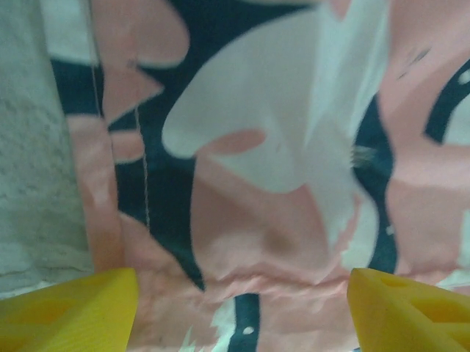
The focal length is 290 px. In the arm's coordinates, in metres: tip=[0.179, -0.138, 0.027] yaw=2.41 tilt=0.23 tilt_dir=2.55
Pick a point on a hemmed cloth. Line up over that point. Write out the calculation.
Hemmed cloth: at (257, 183)
Spot straight below the gripper: (236, 265)
Error right in the image ≈ 0.009 m
Error up in the image ≈ 0.027 m
Image right, in the arm's axes = (cos(yaw), sin(yaw)) = (cos(2.41), sin(2.41)) = (-0.744, 0.668)
Image up, in the arm's axes = (-sin(yaw), cos(yaw)) = (-0.668, -0.744)
Move = error right × image right + error up × image up = 0.009 × (-0.744, 0.668) + 0.027 × (-0.668, -0.744) = (-0.025, -0.014) m
Goal = tip + move = (0.179, -0.138) + (-0.025, -0.014) = (0.154, -0.152) m
Distance to move = √((-0.025)² + (-0.014)²) = 0.029 m
Lined up before the move (within 0.02 m)? 0.029 ≥ 0.02, so no
